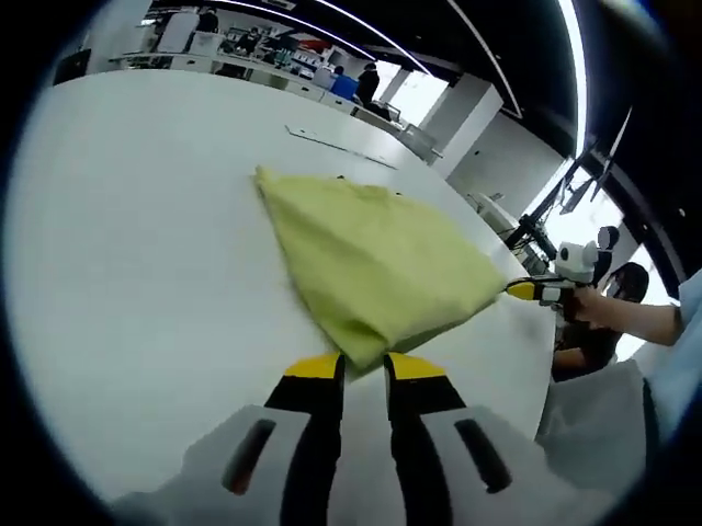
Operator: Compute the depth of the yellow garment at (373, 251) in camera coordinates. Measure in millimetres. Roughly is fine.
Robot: About 208 millimeters.
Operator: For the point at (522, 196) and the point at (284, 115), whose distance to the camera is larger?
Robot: The point at (522, 196) is further away.
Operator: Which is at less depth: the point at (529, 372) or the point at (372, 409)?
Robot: The point at (372, 409) is closer.
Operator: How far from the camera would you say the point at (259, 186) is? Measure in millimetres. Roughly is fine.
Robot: 205 millimeters, roughly.
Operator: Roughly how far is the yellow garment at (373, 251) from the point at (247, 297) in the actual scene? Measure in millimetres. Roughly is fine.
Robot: About 118 millimeters.
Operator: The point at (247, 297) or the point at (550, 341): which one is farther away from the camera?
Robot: I think the point at (550, 341).
